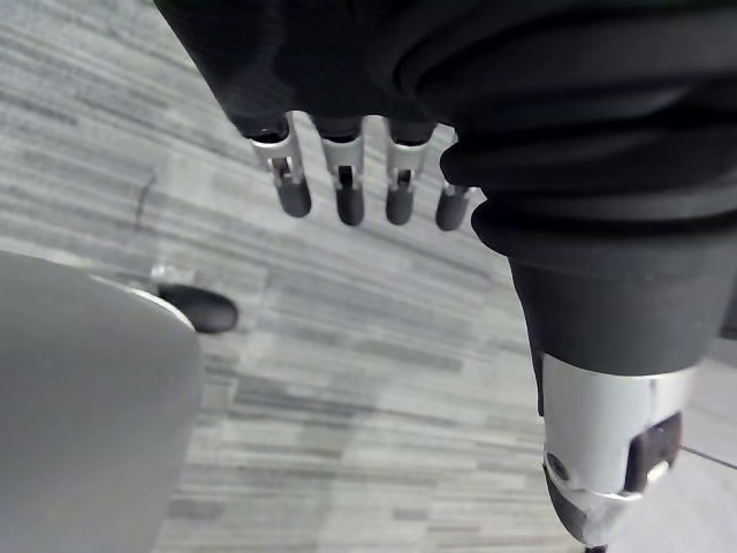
Seen from the camera, the spot at (529,289) lies at a depth of 2.4 in.
Relative to the camera, the spot at (701,187) sits at a depth of 1.4 in.
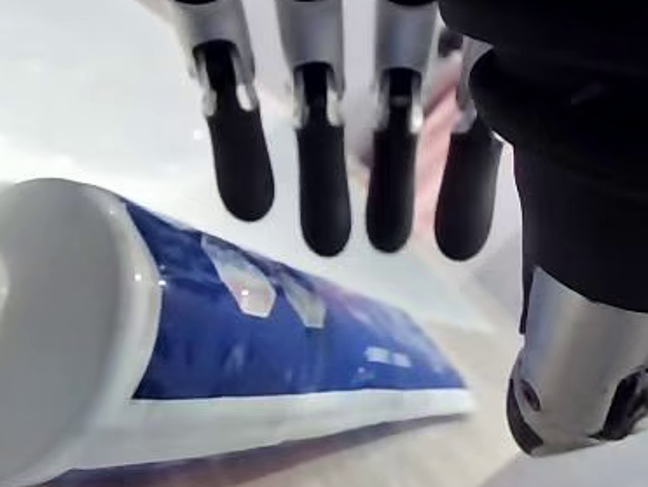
Seen from the camera, the spot at (386,72) lies at a depth of 5.0 in.
Relative to the camera, the spot at (9,426) sits at a depth of 2.8 in.
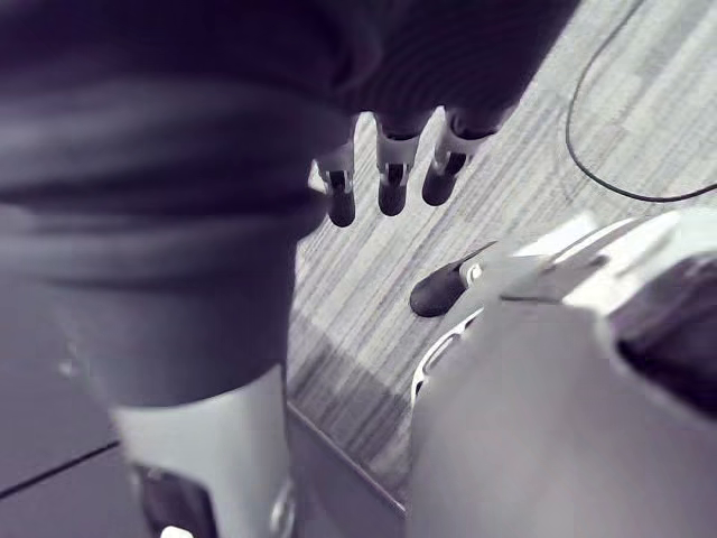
Seen from the camera, the spot at (183,35) lies at a depth of 1.5 in.
Relative to the camera, the spot at (598,426) sits at a depth of 3.8 in.
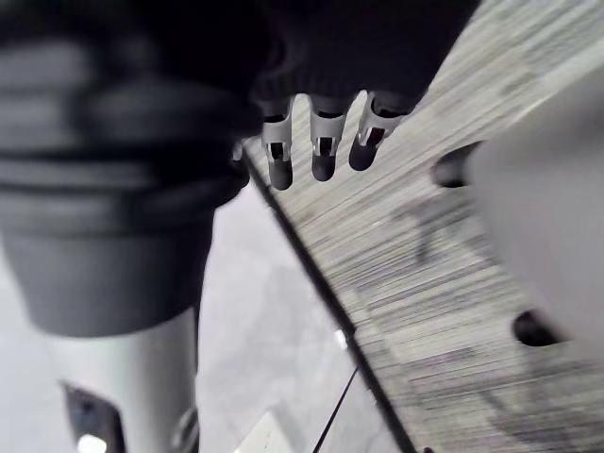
Seen from the camera, the spot at (340,125) lies at a depth of 5.7 in.
Relative to the camera, the spot at (535,66) sits at a depth of 19.4 in.
